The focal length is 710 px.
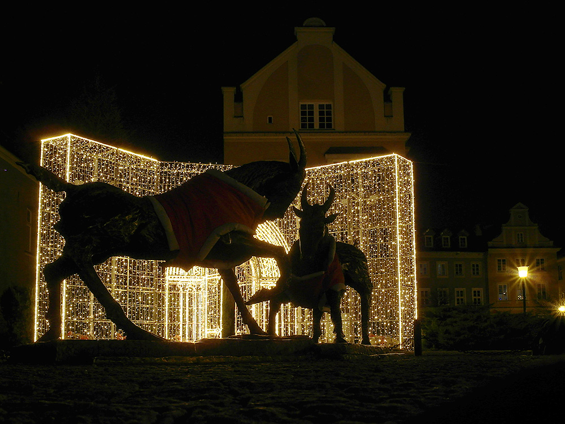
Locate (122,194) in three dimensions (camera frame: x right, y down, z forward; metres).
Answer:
(-1.46, -0.16, 6.49)

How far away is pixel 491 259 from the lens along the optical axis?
5231cm

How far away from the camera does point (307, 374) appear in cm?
492

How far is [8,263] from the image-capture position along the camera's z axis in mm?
19047

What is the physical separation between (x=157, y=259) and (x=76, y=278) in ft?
18.1

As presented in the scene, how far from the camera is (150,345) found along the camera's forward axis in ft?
20.4

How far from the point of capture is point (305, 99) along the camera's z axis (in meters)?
30.3

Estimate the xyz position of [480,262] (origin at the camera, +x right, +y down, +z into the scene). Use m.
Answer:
(14.69, 3.75, 52.75)

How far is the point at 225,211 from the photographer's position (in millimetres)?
6613

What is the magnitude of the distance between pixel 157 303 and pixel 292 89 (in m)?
18.4

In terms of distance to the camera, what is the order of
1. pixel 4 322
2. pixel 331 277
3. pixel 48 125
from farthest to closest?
pixel 48 125, pixel 4 322, pixel 331 277

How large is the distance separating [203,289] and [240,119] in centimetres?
1688

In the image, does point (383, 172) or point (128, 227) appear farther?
point (383, 172)

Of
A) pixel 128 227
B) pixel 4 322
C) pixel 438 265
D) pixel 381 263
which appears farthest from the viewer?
pixel 438 265

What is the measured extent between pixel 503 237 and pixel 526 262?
247 cm

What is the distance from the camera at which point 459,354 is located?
10219mm

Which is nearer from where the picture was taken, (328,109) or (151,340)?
(151,340)

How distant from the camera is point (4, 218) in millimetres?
18922

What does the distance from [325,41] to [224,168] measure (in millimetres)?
19076

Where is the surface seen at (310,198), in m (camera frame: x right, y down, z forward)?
(0.54, -0.26, 13.85)

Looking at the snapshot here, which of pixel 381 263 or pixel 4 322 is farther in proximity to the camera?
pixel 4 322

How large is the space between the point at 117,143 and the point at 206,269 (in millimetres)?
13181

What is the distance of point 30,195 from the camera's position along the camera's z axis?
71.4 feet
